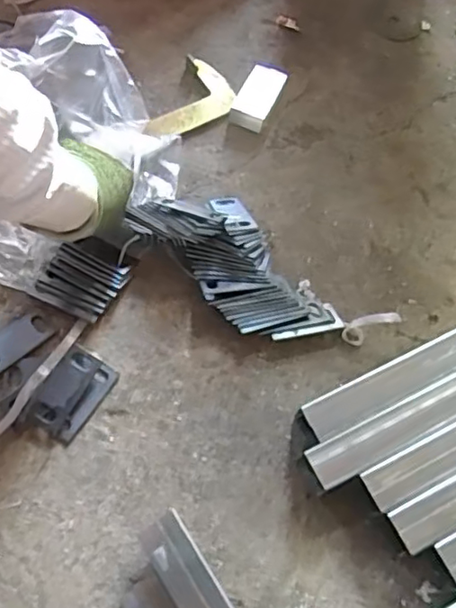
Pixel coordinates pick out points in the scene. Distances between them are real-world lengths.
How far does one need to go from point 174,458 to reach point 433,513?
0.255 m

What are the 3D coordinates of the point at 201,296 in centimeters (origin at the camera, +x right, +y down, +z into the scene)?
(-3.3, -1.0, 72.1)

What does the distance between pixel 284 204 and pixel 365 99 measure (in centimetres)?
26.1

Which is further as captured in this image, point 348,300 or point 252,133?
point 252,133

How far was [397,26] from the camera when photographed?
3.361 feet

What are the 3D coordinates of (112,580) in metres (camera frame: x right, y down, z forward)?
(-0.110, 0.257, 0.598)

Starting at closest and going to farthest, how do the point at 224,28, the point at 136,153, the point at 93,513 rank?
1. the point at 93,513
2. the point at 136,153
3. the point at 224,28

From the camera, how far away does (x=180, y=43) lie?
0.929 meters

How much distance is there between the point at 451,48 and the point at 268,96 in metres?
0.370

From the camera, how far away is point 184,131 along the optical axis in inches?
32.99

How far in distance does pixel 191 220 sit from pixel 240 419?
0.235 m

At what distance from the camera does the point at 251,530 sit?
2.070ft

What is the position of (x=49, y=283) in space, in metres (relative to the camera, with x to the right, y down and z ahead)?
(-0.210, -0.025, 0.701)

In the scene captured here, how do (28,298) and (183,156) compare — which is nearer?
(28,298)

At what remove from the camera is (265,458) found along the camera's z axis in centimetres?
66.3

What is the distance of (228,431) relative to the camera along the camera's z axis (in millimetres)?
668

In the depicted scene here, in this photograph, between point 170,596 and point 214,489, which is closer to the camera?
point 170,596

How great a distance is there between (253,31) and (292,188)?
33.5 cm

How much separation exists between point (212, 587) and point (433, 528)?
0.221m

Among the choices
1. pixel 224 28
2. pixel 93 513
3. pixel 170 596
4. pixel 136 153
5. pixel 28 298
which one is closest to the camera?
pixel 170 596

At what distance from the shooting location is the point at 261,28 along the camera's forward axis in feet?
3.173

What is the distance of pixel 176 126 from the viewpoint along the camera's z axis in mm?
832

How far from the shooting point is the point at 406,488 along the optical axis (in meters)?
0.630
